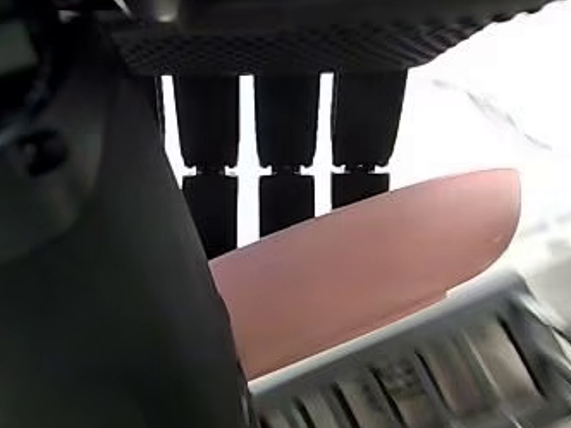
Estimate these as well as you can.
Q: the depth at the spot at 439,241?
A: 11.3 centimeters
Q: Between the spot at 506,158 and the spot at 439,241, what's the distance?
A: 36.4 centimeters
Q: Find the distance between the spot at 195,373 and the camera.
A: 6.3 centimeters
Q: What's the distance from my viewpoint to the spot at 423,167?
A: 45.8 centimeters
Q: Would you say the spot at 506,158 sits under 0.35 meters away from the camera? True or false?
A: false
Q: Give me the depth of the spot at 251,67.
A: 7.4 centimeters
